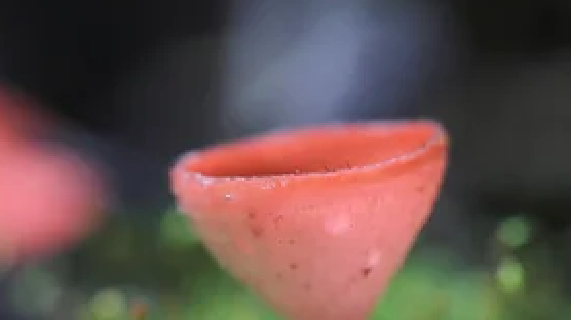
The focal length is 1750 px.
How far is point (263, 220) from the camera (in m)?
0.15
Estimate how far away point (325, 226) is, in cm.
15.4
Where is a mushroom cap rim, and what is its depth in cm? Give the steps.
Pixel: (315, 177)
Edge pixels: (173, 171), (446, 140)
Apparent span = sqrt((446 - 173)^2 + (171 - 140)^2) = 275 px
Actual span ≈ 2.5 cm
Depth = focal length * actual span / apparent span = 1750 * 2.5 / 275 = 15.9 cm
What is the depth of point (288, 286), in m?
0.16
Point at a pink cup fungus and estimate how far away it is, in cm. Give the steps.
Pixel: (315, 214)
Edge pixels: (198, 232), (436, 195)
Apparent span = sqrt((436 - 198)^2 + (232 - 195)^2) = 241 px
Actual span ≈ 2.2 cm
Depth = focal length * actual span / apparent span = 1750 * 2.2 / 241 = 16.0 cm
